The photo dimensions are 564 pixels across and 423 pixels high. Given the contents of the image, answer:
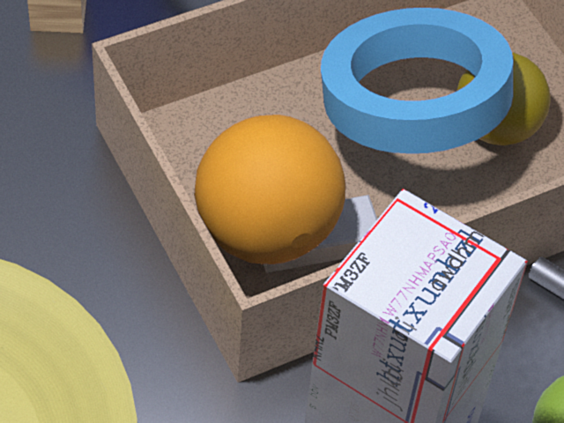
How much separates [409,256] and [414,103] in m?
0.21

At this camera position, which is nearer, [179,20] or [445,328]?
[445,328]

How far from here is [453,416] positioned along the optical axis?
80.5 centimetres

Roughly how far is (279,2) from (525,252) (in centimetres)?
21.1

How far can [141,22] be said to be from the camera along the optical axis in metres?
1.09

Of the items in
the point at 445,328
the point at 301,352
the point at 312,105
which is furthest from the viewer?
the point at 312,105

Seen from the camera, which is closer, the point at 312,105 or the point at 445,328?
the point at 445,328

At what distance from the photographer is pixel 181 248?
954 mm

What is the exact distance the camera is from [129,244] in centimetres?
99.1

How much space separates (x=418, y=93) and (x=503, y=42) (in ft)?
0.31

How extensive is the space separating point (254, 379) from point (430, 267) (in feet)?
0.71

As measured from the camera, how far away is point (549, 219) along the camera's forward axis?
0.96 m

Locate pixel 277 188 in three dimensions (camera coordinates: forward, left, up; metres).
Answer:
(0.900, 0.003, 0.012)

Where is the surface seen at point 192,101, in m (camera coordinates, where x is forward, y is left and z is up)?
(1.052, 0.055, 0.068)

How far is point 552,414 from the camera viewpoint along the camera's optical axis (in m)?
0.89

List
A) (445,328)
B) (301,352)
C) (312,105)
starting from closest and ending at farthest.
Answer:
(445,328)
(301,352)
(312,105)

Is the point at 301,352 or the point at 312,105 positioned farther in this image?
the point at 312,105

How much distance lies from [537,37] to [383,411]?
0.39m

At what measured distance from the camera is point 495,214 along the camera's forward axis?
0.93 meters

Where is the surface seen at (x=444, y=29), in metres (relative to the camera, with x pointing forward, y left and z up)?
(1.005, -0.096, 0.108)

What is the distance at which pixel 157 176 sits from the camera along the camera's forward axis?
94.7cm

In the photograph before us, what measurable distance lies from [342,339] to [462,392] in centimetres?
6.6

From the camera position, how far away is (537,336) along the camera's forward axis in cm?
97.0
